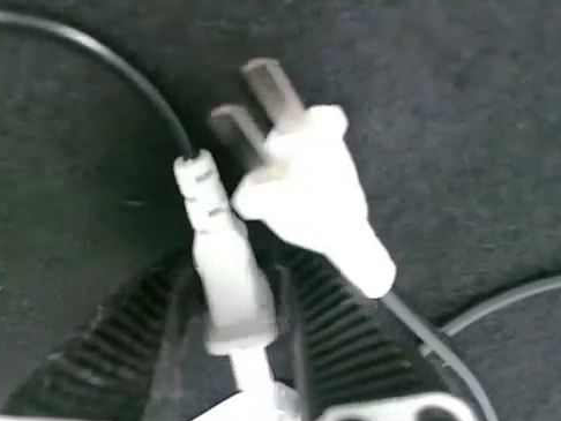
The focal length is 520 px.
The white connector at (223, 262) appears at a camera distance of 11 cm.
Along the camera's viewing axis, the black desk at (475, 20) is 10 cm out.
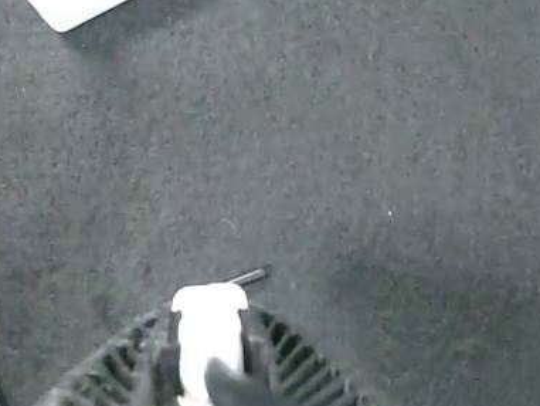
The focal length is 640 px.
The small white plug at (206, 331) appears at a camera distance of 12 cm.
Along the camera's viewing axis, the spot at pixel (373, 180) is 19 cm out.
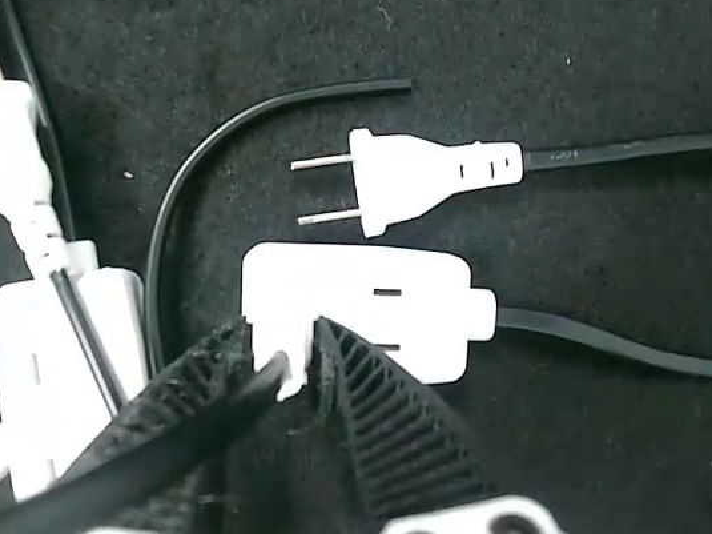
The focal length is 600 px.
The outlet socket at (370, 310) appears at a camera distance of 13 cm.
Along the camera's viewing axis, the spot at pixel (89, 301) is 12 cm out.
